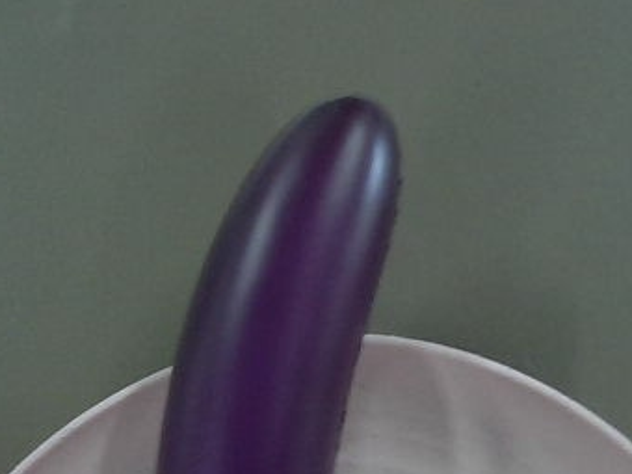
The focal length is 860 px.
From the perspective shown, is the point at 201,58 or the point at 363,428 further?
the point at 201,58

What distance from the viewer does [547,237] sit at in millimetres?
268

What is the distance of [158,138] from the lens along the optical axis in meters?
0.289

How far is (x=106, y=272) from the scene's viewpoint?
272mm

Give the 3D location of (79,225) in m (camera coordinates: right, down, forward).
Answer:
(-0.076, -0.003, 0.279)

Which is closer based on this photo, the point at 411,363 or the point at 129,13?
the point at 411,363

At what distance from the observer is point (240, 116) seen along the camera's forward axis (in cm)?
29.0

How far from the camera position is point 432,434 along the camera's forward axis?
0.231 m

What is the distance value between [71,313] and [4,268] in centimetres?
2.7

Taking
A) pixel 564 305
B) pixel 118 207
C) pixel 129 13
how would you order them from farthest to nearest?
1. pixel 129 13
2. pixel 118 207
3. pixel 564 305

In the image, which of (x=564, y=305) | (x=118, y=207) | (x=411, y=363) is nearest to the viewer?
(x=411, y=363)

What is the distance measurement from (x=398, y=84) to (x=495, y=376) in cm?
11.1

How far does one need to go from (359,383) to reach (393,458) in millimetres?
23

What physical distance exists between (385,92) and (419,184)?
0.035 metres

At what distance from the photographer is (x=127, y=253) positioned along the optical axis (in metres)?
0.274

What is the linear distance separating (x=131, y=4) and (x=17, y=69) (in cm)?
4.5

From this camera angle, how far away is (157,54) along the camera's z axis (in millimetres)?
300

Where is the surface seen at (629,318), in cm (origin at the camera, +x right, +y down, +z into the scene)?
(9.4, 2.4, 25.6)

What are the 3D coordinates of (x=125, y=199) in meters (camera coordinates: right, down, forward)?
(-0.061, -0.012, 0.281)

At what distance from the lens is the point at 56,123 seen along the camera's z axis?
0.293 metres

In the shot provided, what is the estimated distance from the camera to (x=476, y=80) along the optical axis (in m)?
0.288

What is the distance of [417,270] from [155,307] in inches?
3.21

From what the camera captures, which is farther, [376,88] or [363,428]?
[376,88]
